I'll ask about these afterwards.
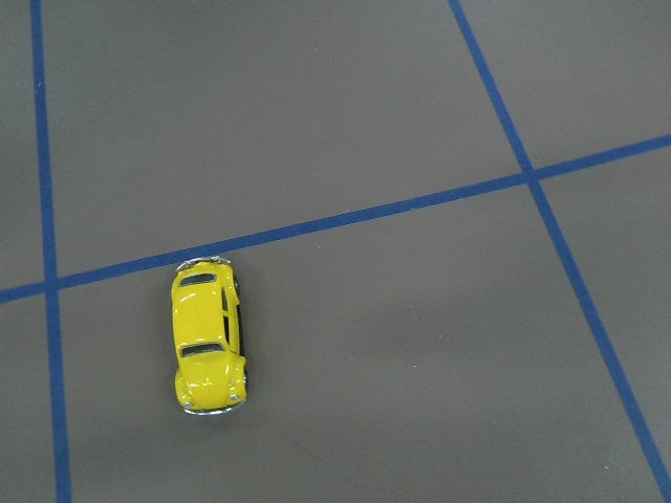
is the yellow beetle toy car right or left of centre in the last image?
Left.
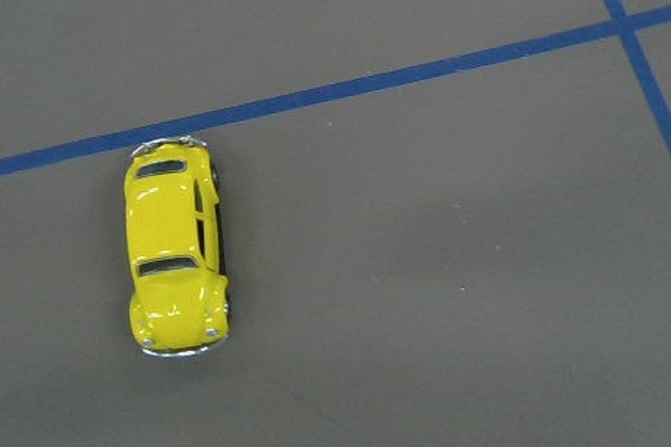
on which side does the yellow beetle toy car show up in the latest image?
Left.
